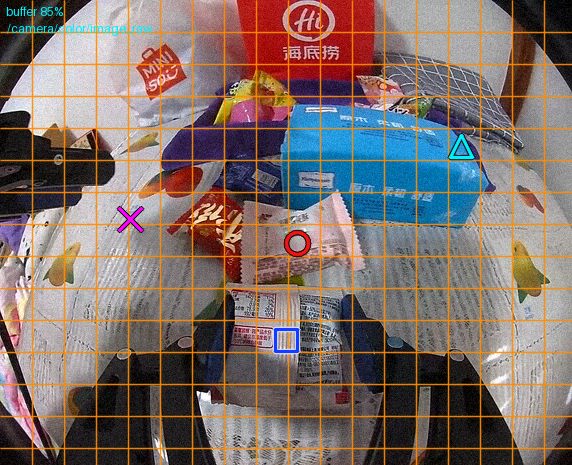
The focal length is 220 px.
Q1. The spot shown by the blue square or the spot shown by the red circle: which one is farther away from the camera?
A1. The spot shown by the red circle

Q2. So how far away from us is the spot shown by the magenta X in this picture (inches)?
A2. Roughly 7.1 in

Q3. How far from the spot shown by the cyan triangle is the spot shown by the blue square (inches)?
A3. Roughly 7.4 in

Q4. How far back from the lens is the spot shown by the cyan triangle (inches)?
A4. Roughly 4.9 in

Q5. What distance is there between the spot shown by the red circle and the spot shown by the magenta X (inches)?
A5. Roughly 7.0 in

